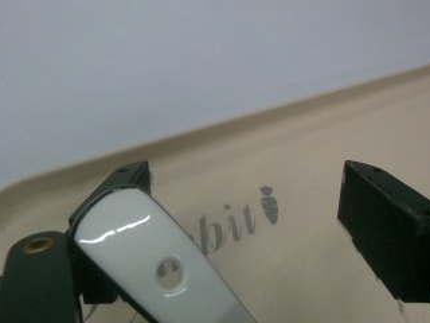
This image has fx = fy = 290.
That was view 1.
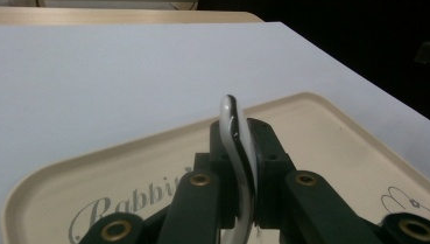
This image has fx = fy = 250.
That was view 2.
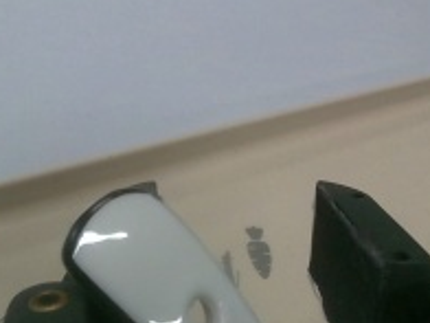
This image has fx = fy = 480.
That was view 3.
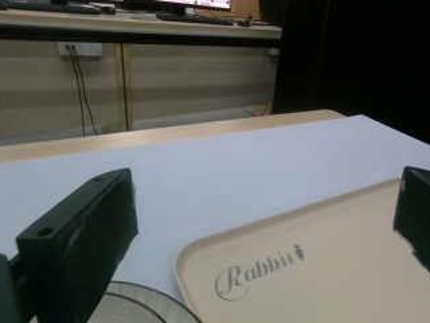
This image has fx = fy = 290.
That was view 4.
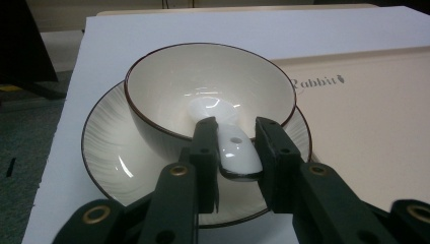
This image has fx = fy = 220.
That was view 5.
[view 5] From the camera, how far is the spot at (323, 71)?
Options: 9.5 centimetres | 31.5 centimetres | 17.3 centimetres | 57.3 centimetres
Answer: 31.5 centimetres
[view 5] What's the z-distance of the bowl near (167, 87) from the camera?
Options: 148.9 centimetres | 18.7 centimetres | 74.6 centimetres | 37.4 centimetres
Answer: 18.7 centimetres
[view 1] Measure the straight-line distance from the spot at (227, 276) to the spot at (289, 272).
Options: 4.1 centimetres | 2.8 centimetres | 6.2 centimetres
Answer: 2.8 centimetres
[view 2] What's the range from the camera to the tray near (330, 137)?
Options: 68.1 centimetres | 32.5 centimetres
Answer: 32.5 centimetres
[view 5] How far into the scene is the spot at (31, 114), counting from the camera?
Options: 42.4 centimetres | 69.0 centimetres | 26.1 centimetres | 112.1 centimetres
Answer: 112.1 centimetres
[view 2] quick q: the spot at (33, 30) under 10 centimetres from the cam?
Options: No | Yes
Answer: No
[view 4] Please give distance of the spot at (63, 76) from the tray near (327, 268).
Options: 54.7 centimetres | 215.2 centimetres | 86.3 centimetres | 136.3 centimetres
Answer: 136.3 centimetres
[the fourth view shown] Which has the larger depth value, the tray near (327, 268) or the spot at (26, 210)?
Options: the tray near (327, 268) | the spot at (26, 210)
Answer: the spot at (26, 210)
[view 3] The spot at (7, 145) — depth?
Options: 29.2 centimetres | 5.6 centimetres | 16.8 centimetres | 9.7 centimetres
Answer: 16.8 centimetres
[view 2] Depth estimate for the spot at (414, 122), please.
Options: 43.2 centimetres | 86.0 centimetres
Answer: 43.2 centimetres
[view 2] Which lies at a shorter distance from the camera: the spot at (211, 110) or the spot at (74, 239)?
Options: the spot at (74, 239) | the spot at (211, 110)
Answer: the spot at (74, 239)
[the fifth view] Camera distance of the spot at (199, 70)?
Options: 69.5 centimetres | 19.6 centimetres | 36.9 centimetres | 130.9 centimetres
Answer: 19.6 centimetres
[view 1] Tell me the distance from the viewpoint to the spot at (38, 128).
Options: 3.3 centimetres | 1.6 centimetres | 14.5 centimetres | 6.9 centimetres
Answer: 14.5 centimetres
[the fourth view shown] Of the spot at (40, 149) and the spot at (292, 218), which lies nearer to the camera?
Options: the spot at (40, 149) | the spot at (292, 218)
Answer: the spot at (292, 218)
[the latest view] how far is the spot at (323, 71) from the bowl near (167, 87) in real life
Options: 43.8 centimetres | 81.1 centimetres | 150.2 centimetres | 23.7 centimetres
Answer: 23.7 centimetres
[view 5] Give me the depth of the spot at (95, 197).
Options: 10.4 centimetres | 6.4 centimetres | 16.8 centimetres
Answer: 16.8 centimetres
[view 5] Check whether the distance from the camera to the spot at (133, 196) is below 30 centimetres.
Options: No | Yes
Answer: Yes
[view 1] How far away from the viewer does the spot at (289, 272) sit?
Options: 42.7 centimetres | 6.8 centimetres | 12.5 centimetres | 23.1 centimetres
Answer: 12.5 centimetres
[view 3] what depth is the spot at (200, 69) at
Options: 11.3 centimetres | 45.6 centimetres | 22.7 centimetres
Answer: 22.7 centimetres
